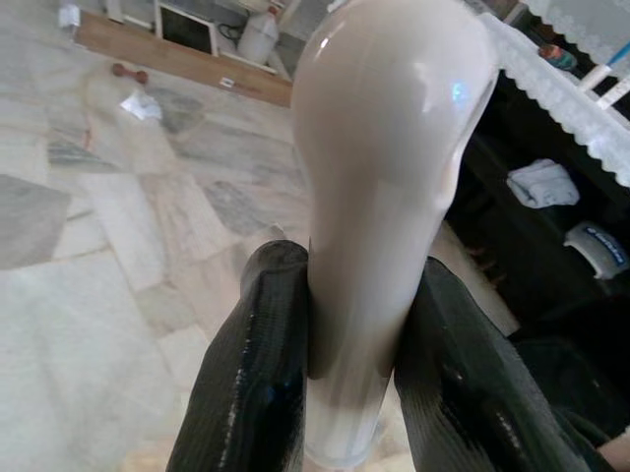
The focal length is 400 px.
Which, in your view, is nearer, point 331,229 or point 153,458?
point 331,229

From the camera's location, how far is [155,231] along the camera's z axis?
0.982 m

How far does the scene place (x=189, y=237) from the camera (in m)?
1.027

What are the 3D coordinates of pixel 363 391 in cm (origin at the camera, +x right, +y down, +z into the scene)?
(0.9, 3.4, 8.5)

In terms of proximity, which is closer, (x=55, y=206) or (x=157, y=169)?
(x=55, y=206)

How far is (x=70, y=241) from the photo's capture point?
857 mm

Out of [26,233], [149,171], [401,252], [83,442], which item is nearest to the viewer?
[401,252]

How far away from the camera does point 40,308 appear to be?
2.498 ft

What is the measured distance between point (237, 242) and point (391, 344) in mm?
1058

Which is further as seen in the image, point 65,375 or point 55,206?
point 55,206

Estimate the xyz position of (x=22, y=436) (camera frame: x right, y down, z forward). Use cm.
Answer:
(-47.2, 31.9, 63.2)

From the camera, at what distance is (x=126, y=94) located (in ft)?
4.042

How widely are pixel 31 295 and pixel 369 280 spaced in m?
0.907

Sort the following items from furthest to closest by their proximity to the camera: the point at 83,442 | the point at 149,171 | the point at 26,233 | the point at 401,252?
the point at 149,171
the point at 26,233
the point at 83,442
the point at 401,252

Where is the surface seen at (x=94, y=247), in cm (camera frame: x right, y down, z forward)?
(-49.9, 2.8, 87.6)

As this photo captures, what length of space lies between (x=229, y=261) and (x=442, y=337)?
102.0cm

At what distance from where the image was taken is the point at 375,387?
8.7 cm

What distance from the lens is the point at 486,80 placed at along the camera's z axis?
0.200 feet

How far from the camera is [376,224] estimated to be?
6.1 centimetres

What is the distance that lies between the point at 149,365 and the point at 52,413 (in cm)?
17.0

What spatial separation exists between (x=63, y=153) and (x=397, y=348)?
1.126 metres

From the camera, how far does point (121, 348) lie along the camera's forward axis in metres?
0.787

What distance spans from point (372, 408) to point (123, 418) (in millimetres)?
783
